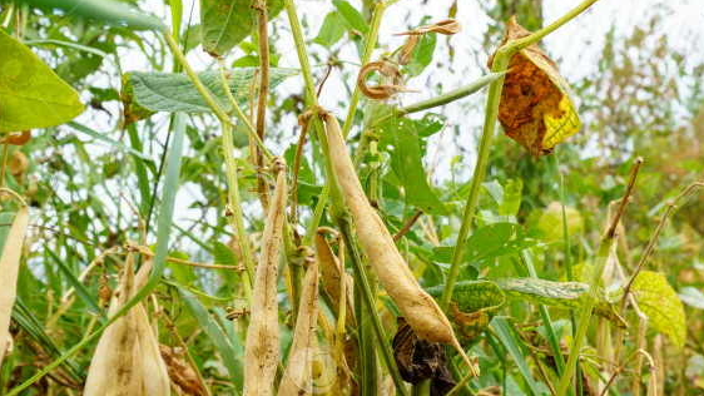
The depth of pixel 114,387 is 37.9 cm.
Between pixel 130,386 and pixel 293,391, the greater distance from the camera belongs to pixel 130,386.
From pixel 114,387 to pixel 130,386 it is 0.7 cm.
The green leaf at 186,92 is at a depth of 34.1 cm.
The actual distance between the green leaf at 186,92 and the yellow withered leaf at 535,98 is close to 12.5 cm.
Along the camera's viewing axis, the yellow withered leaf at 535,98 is 33.9 cm out.
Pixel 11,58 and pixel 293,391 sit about 16.4 cm from each other.
